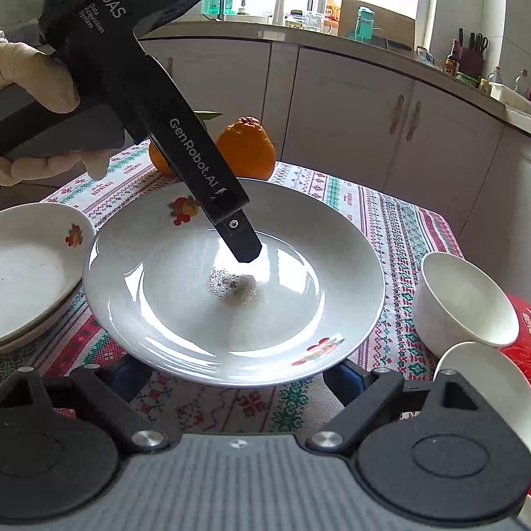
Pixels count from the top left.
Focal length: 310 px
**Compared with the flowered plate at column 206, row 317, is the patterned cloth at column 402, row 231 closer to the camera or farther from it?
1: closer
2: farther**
2

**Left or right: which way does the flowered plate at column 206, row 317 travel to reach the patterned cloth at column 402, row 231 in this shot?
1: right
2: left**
1

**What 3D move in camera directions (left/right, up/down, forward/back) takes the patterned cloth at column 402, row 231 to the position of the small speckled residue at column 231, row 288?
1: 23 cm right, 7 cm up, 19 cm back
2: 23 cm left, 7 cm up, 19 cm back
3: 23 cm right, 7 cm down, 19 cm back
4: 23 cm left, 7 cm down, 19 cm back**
4

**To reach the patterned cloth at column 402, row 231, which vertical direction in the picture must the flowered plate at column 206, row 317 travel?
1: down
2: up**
2

